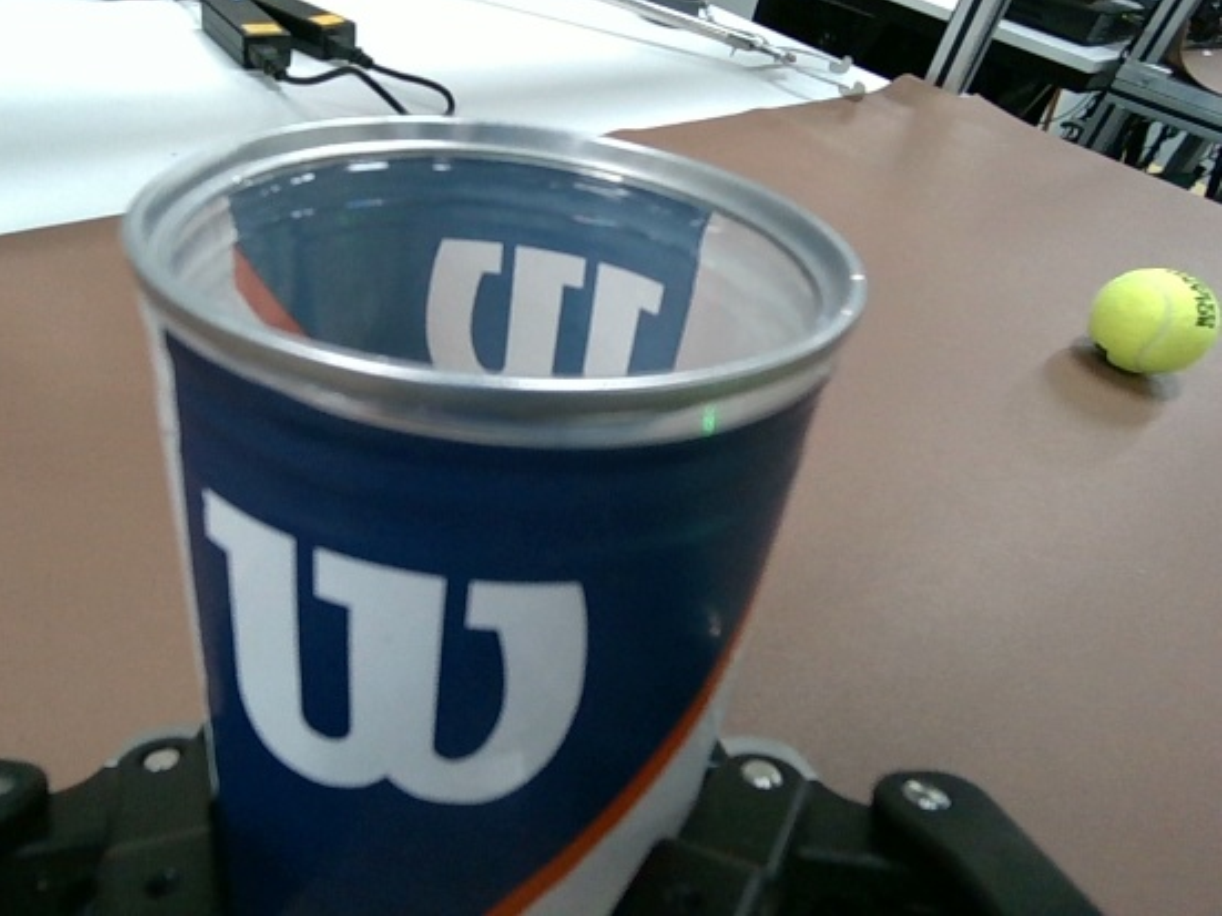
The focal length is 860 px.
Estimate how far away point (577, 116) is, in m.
0.742
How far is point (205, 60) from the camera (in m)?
0.711
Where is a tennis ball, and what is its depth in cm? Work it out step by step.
Pixel: (1156, 316)
Opposite edges: (1154, 269), (1154, 371)
Size in pixels = 371 - 269 = 102 px
Real size ≈ 6.2 cm
Distance from the camera = focal length · real size / size in pixels = 860 · 6.2 / 102 = 52.3 cm
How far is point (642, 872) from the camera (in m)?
0.088
